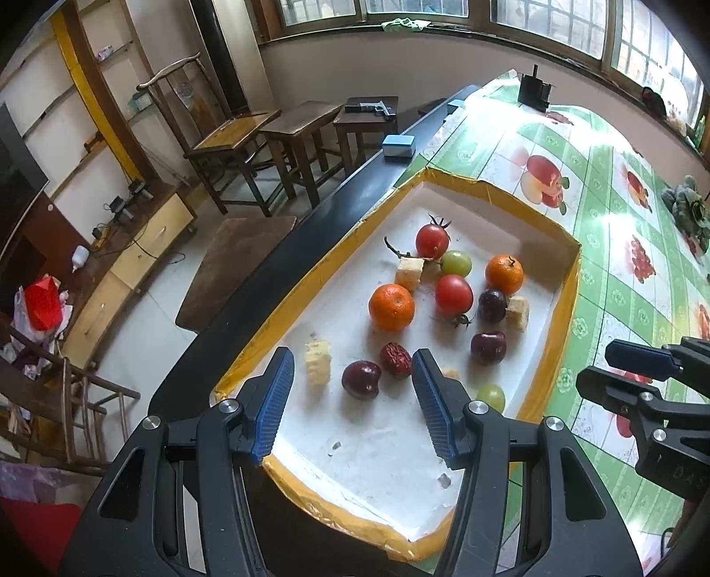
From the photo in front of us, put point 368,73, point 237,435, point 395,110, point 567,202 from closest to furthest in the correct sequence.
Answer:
point 237,435 → point 567,202 → point 395,110 → point 368,73

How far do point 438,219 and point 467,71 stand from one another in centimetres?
129.6

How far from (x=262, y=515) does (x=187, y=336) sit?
1184 mm

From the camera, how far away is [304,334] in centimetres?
22.3

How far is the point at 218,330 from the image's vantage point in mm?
243

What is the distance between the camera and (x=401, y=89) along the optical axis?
1160 millimetres

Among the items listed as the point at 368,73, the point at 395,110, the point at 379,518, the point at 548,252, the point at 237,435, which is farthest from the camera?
the point at 368,73

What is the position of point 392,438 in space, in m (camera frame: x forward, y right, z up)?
(0.177, 0.030, -0.108)

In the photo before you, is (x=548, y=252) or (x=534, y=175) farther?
(x=534, y=175)

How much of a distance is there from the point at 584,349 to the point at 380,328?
20.0cm

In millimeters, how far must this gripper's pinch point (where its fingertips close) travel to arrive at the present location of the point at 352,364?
63

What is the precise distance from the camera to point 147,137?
1.170m

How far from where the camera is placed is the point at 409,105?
1.226 m

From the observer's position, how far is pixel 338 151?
4.882ft

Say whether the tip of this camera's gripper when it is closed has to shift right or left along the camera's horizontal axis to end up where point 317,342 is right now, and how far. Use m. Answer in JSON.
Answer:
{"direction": "left", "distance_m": 0.025}

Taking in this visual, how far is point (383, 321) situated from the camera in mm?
199

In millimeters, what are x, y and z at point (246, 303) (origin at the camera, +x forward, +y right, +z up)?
(254, -103, -13)

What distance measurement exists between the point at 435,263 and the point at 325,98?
162.5 centimetres

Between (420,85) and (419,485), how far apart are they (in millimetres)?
1563

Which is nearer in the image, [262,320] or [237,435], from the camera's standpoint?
[237,435]

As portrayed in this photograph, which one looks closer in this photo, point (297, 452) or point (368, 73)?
point (297, 452)

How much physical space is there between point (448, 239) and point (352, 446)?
187 millimetres

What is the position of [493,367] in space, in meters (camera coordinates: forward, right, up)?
(0.192, 0.114, -0.062)

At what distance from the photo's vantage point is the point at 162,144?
4.246ft

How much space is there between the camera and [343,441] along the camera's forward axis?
17.9 cm

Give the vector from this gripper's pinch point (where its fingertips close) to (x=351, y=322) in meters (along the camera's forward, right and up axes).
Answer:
(0.094, 0.000, 0.008)

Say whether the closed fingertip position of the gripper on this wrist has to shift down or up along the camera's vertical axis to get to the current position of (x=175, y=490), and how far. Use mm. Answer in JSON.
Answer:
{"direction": "down", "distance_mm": 23}
